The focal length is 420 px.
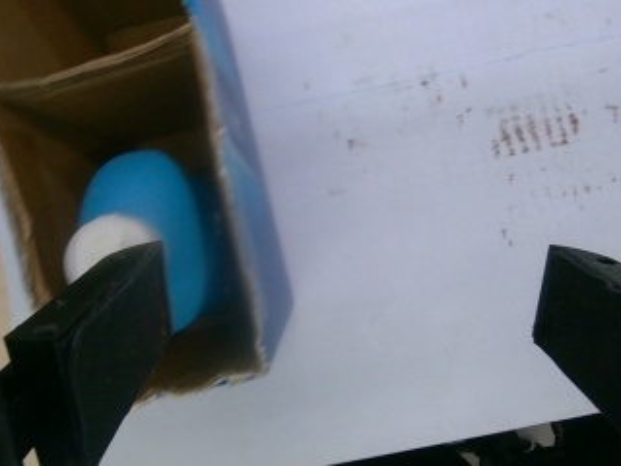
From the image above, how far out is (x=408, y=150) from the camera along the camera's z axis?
33.8cm

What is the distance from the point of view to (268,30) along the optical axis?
336 millimetres

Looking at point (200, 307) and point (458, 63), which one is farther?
point (458, 63)

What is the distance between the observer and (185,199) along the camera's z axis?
0.18 metres

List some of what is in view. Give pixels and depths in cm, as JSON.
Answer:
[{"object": "blue bottle", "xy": [152, 228], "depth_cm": 16.4}]

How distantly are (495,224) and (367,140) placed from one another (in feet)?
0.40

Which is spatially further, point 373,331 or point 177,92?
point 373,331

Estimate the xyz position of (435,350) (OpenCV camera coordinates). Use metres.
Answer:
(0.102, 0.096, 0.343)

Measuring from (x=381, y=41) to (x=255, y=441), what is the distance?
34.1cm

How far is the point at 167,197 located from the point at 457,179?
0.24m

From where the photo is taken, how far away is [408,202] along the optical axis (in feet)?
1.11

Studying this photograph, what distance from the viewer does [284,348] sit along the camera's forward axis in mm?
344

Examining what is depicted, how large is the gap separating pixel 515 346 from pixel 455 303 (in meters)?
0.06

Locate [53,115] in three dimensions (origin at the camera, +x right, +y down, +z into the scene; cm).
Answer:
(-13.3, -6.1, 21.6)

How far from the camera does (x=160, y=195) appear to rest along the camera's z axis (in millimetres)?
177

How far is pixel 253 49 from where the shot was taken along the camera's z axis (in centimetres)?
33.7

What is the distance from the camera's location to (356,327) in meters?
0.34
